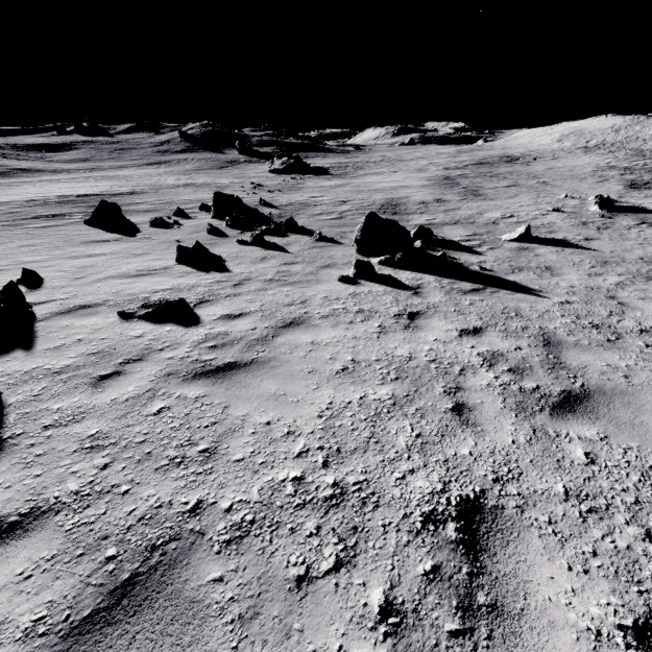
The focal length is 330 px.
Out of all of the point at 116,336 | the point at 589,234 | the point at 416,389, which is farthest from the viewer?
the point at 589,234

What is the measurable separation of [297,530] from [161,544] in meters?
0.90

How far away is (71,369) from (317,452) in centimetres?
341

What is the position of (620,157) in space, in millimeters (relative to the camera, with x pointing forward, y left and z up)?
(43744, -38571, 22195)

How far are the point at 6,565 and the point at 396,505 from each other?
2.54m

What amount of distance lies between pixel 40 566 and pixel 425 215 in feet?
60.7

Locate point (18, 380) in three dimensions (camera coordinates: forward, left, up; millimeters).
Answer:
(3967, 3657, -643)

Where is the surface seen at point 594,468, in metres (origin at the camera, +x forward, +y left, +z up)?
(2.87, -2.30, -1.23)

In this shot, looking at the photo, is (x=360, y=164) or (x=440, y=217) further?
(x=360, y=164)

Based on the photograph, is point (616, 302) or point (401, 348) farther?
point (616, 302)

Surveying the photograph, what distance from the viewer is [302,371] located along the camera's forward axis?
424 centimetres

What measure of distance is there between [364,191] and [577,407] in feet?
84.5

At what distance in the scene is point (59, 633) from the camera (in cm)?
176

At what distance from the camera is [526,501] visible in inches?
101

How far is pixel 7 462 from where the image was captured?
280 cm

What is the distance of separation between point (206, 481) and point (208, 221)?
53.4 feet

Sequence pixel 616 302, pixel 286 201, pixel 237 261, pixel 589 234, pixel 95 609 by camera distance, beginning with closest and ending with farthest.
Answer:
pixel 95 609 < pixel 616 302 < pixel 237 261 < pixel 589 234 < pixel 286 201

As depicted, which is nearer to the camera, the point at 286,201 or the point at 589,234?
the point at 589,234

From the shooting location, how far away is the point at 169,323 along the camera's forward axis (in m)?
5.65

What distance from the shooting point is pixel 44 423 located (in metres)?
3.26

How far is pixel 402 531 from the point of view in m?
2.32

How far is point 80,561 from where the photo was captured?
2090 mm

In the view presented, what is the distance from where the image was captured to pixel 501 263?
9798 mm
